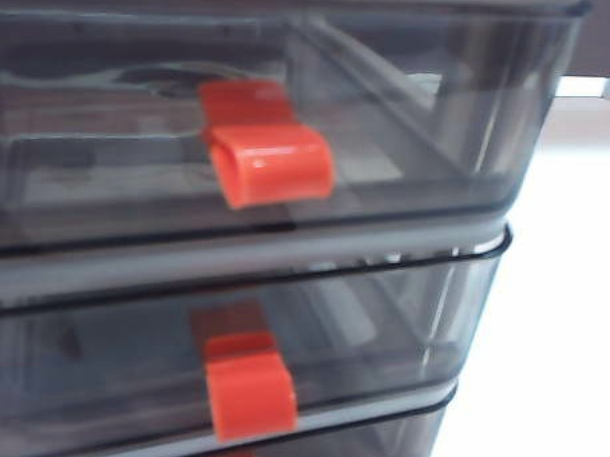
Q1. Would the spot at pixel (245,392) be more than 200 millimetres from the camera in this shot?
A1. no

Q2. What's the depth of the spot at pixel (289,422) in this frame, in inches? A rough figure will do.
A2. 4 inches

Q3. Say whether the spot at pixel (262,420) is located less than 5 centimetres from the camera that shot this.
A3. no

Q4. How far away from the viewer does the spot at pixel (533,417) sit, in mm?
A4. 218 millimetres

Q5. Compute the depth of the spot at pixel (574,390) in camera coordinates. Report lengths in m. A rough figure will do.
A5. 0.23 metres

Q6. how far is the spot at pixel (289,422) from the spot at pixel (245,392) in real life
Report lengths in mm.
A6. 11 millimetres

